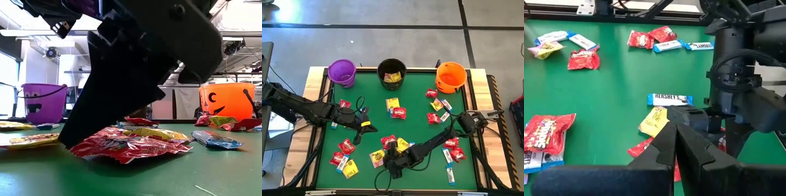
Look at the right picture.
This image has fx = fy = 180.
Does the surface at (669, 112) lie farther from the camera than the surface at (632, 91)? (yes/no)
No.
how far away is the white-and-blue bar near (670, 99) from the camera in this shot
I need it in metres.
0.368 metres.
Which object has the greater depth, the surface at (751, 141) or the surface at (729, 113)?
The surface at (751, 141).
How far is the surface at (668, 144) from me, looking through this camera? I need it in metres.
0.073 metres.
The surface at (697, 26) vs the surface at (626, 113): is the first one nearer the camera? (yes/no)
No.
